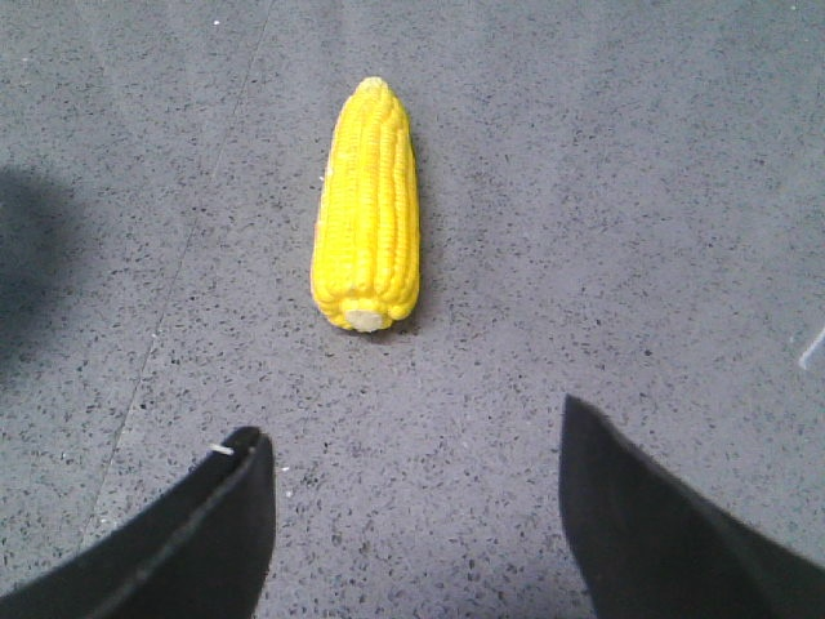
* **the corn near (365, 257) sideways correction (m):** left by 0.02
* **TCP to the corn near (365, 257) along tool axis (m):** 0.17
